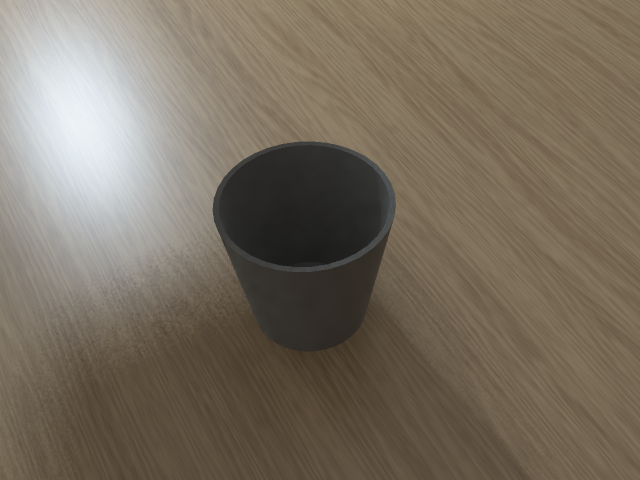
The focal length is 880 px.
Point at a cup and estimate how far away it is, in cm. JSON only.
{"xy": [306, 228], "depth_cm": 50.0}
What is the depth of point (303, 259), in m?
0.514
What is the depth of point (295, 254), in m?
0.510
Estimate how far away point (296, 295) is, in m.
0.426
